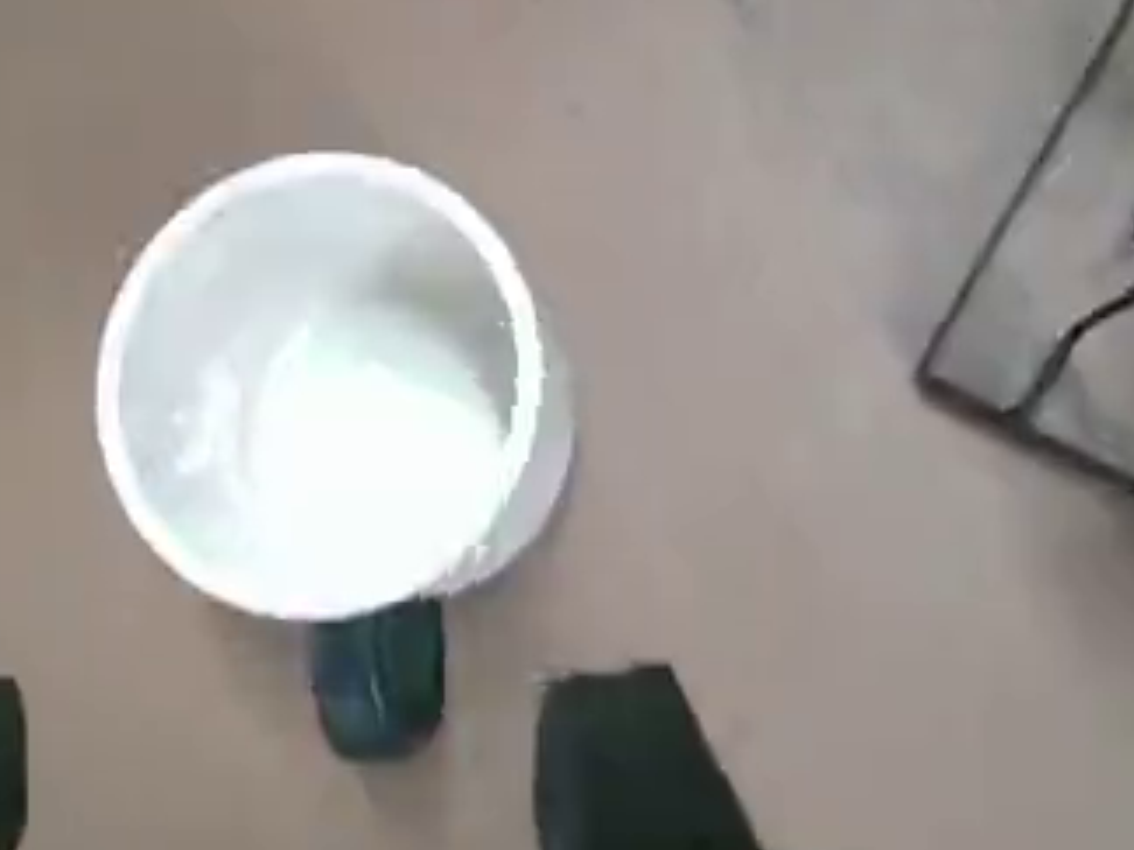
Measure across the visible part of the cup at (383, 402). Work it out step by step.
Actual span ≈ 8.9 cm
Endpoints: (189, 580), (522, 276)
Apparent span = √((522 − 189)² + (580 − 276)²) = 451 px
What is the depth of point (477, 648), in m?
0.34
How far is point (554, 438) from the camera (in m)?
0.32
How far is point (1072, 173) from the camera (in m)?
0.33
